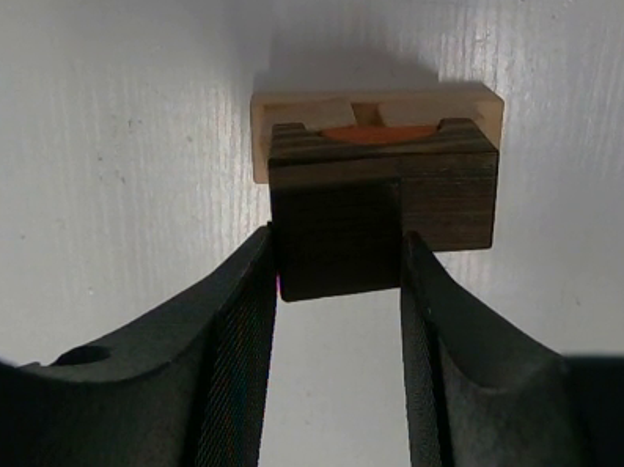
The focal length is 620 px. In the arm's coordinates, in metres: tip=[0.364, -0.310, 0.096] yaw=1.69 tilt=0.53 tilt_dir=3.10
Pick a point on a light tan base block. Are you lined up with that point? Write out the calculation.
Light tan base block: at (374, 115)
Going straight down, the gripper lands at: (339, 242)
Offset right in the picture ≈ 0.014 m
Offset up in the picture ≈ 0.014 m
Picture right, in the arm's axes = (cos(yaw), sin(yaw)) = (cos(1.69), sin(1.69)) = (-0.119, 0.993)
Picture up, in the arm's axes = (-sin(yaw), cos(yaw)) = (-0.993, -0.119)
Move = offset right · picture right + offset up · picture up = 0.014 · (-0.119, 0.993) + 0.014 · (-0.993, -0.119) = (-0.016, 0.012) m
New position = tip + move = (0.364, -0.310) + (-0.016, 0.012) = (0.348, -0.298) m
Length of the move = √((-0.016)² + 0.012²) = 0.02000 m
Lined up (within 0.02 m)? 0.02000 ≥ 0.02, so no
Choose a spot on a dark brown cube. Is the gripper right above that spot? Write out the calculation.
Dark brown cube: at (335, 239)
Going straight down, the gripper lands at: (339, 242)
Offset right in the picture ≈ -0.002 m
Offset up in the picture ≈ 0.004 m
Picture right, in the arm's axes = (cos(yaw), sin(yaw)) = (cos(1.69), sin(1.69)) = (-0.119, 0.993)
Picture up, in the arm's axes = (-sin(yaw), cos(yaw)) = (-0.993, -0.119)
Move = offset right · picture right + offset up · picture up = -0.002 · (-0.119, 0.993) + 0.004 · (-0.993, -0.119) = (-0.004, -0.002) m
New position = tip + move = (0.364, -0.310) + (-0.004, -0.002) = (0.360, -0.312) m
Length of the move = √((-0.004)² + (-0.002)²) = 0.004 m
Lined up (within 0.02 m)? 0.004 < 0.02, so yes
